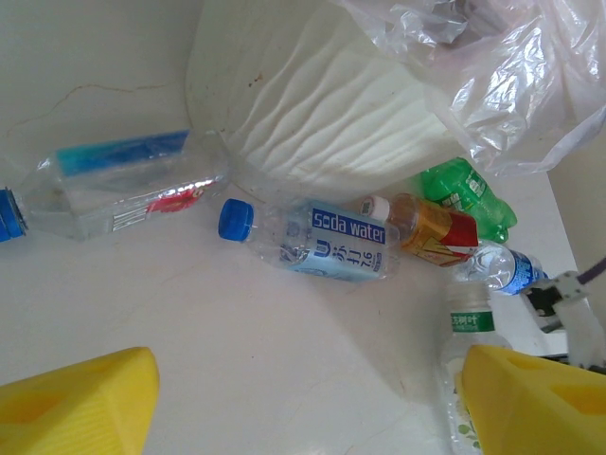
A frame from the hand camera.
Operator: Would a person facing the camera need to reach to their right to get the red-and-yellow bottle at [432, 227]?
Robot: No
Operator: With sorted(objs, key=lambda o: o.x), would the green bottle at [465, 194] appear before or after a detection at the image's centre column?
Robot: After
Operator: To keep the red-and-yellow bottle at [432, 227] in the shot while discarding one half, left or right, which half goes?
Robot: Left
